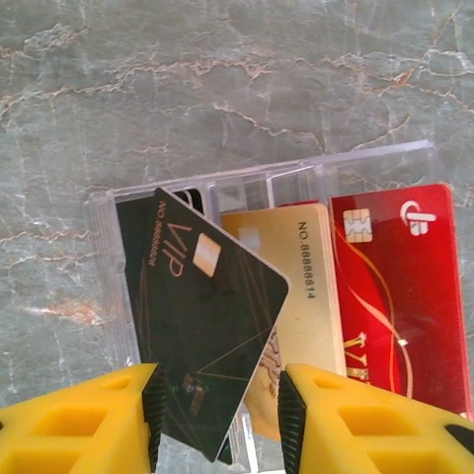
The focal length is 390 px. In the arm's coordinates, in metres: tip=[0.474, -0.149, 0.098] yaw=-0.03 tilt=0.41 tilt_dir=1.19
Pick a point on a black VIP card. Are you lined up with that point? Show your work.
Black VIP card: pixel (201, 337)
Where the gripper would land: (209, 345)
Error right in the picture ≈ -0.002 m
Error up in the picture ≈ 0.001 m
Picture right, in the arm's axes = (cos(yaw), sin(yaw)) = (cos(-0.03), sin(-0.03)) = (1.000, -0.030)
Picture up, in the arm's axes = (-sin(yaw), cos(yaw)) = (0.030, 1.000)
Move = error right · picture right + error up · picture up = -0.002 · (1.000, -0.030) + 0.001 · (0.030, 1.000) = (-0.002, 0.001) m
Goal = tip + move = (0.474, -0.149) + (-0.002, 0.001) = (0.472, -0.148) m
Distance to move = √((-0.002)² + 0.001²) = 0.002 m
Lined up (within 0.02 m)? 0.002 < 0.02, so yes
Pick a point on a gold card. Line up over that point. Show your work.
Gold card: pixel (304, 285)
Where the gripper would land: (209, 345)
Error right in the picture ≈ 0.032 m
Error up in the picture ≈ 0.017 m
Picture right, in the arm's axes = (cos(yaw), sin(yaw)) = (cos(-0.03), sin(-0.03)) = (1.000, -0.030)
Picture up, in the arm's axes = (-sin(yaw), cos(yaw)) = (0.030, 1.000)
Move = error right · picture right + error up · picture up = 0.032 · (1.000, -0.030) + 0.017 · (0.030, 1.000) = (0.033, 0.016) m
Goal = tip + move = (0.474, -0.149) + (0.033, 0.016) = (0.507, -0.133) m
Distance to move = √(0.033² + 0.016²) = 0.037 m
Lined up before moving (within 0.02 m)? 0.037 ≥ 0.02, so no
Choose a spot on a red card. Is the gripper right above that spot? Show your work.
Red card: pixel (400, 295)
Where the gripper would land: (209, 345)
Error right in the picture ≈ 0.062 m
Error up in the picture ≈ 0.013 m
Picture right, in the arm's axes = (cos(yaw), sin(yaw)) = (cos(-0.03), sin(-0.03)) = (1.000, -0.030)
Picture up, in the arm's axes = (-sin(yaw), cos(yaw)) = (0.030, 1.000)
Move = error right · picture right + error up · picture up = 0.062 · (1.000, -0.030) + 0.013 · (0.030, 1.000) = (0.062, 0.011) m
Goal = tip + move = (0.474, -0.149) + (0.062, 0.011) = (0.536, -0.138) m
Distance to move = √(0.062² + 0.011²) = 0.063 m
Lined up (within 0.02 m)? 0.063 ≥ 0.02, so no
